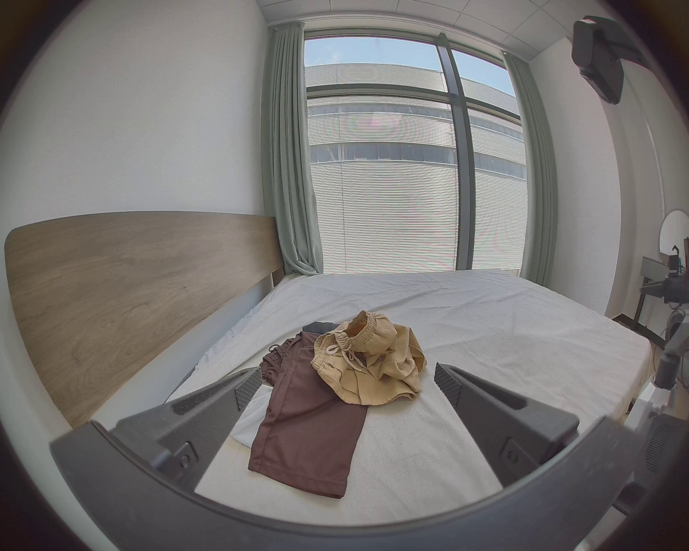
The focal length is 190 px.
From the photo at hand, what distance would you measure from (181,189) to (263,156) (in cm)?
89.6

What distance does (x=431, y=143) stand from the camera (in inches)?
52.43

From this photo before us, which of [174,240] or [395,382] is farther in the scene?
[174,240]

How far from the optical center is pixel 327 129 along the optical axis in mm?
1299

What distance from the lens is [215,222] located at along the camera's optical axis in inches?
26.85

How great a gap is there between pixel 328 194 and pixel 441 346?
1332 mm

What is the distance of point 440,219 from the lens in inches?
59.33

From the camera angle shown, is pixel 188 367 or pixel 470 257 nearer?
pixel 188 367

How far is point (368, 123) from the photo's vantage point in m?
1.292

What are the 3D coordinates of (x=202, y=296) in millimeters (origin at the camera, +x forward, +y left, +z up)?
(578, 517, -78)

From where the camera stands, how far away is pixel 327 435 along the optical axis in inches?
11.31

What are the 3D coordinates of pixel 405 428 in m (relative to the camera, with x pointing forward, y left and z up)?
(0.306, -0.128, -0.315)

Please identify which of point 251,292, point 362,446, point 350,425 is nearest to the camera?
point 362,446

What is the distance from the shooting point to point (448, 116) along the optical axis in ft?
4.139

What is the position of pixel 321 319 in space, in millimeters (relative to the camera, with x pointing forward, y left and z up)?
(768, 92, -184)

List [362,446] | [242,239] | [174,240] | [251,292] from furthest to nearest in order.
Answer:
1. [251,292]
2. [242,239]
3. [174,240]
4. [362,446]

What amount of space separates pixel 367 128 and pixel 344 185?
1.802ft

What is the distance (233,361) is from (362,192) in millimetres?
1421

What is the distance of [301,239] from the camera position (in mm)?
1380

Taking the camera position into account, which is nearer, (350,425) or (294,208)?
(350,425)

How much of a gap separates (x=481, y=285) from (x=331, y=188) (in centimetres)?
132.2

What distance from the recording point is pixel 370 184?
1.422 metres

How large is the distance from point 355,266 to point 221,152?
1246 mm
